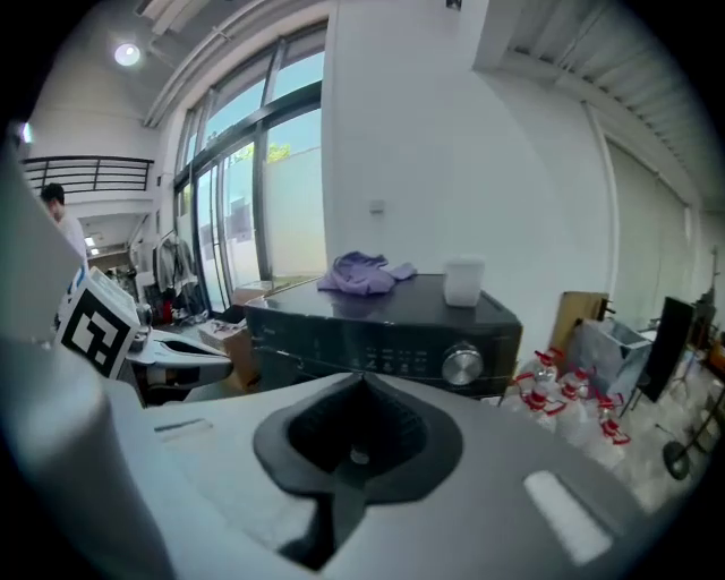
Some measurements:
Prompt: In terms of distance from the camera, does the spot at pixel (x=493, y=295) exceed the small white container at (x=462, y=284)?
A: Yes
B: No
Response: A

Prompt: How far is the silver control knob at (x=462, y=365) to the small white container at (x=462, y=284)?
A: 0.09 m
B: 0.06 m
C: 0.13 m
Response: C

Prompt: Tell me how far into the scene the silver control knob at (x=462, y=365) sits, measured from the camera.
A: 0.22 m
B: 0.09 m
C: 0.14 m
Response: A

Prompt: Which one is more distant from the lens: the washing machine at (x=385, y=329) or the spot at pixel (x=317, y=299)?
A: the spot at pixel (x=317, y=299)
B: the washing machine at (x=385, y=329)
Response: A

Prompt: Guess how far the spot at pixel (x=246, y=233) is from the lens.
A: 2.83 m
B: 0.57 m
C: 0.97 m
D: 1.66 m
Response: D

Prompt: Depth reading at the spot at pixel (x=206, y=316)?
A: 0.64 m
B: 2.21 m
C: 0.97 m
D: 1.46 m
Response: B

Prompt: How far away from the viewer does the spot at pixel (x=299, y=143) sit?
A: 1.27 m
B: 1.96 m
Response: A

